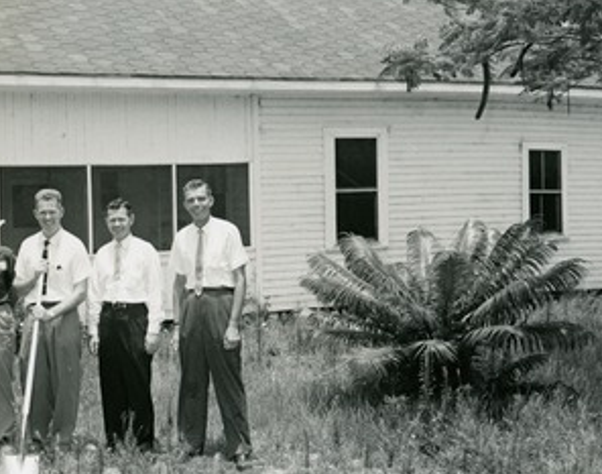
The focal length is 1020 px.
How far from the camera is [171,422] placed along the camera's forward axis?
7.53 meters

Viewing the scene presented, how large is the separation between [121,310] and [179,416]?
0.85 m

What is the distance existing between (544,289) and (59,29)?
8.00m

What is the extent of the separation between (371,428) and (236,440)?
1137 mm

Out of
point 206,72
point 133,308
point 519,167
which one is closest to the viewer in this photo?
point 133,308

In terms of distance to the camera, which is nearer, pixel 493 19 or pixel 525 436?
pixel 525 436

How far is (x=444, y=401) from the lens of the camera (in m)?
7.83

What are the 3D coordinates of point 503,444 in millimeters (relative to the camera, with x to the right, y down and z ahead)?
(1360, 1397, 7088)

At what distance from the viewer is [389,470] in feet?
22.2

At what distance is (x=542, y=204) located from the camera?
17130 mm

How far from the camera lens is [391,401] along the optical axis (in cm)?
804

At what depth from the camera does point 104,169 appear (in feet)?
43.4

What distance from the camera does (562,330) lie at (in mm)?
8569

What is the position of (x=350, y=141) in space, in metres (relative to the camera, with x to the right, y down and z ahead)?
(0.73, -1.42, 15.19)

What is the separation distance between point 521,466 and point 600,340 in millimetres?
4981

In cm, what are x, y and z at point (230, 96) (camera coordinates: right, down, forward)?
(-97, -194, 1403)

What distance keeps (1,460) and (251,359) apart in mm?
4231

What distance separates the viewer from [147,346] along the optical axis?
686 centimetres

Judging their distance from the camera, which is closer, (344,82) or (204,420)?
(204,420)

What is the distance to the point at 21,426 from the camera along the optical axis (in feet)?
23.1

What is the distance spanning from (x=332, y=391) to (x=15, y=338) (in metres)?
2.85

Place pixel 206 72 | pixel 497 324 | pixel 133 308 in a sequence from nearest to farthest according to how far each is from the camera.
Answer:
pixel 133 308
pixel 497 324
pixel 206 72
